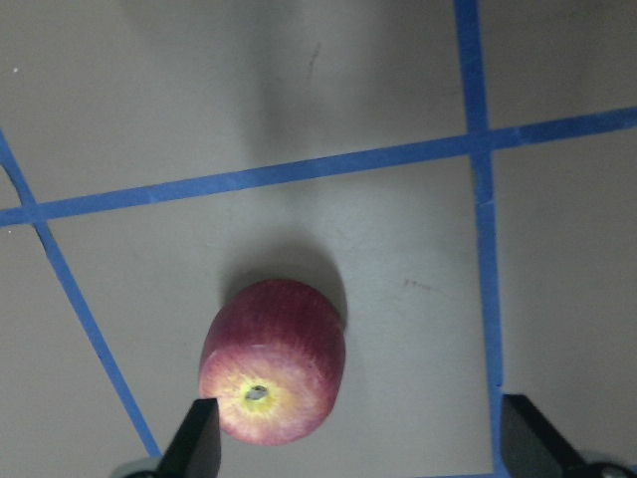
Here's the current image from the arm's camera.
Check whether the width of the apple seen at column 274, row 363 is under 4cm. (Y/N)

N.

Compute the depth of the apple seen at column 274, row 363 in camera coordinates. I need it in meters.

Around 0.207m.

